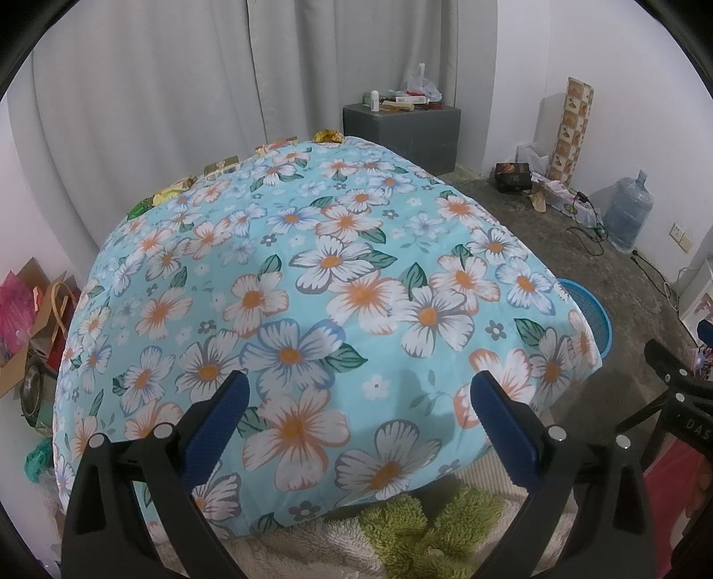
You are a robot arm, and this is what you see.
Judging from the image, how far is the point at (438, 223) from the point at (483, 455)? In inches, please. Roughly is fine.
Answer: I get 8 in.
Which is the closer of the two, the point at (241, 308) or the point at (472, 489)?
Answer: Pretty sure it's the point at (472, 489).
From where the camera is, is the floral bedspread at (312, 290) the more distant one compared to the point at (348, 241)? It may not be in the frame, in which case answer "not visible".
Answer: no
